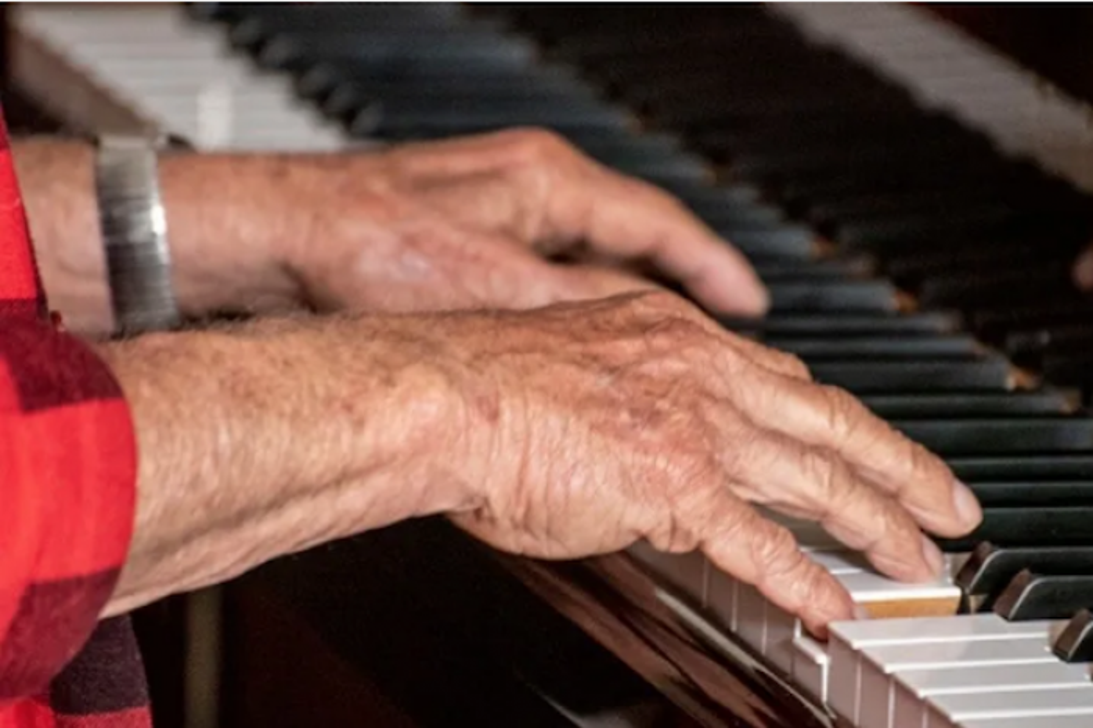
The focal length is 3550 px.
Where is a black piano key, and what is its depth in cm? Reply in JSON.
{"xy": [400, 49], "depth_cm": 120.2}
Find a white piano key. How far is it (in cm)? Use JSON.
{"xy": [895, 589], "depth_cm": 86.5}
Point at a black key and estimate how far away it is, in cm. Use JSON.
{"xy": [433, 80], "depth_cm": 118.1}
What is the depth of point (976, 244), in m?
1.03
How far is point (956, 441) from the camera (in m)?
0.93
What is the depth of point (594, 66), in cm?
117.4
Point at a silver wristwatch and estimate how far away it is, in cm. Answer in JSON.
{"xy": [135, 231], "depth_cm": 107.2}
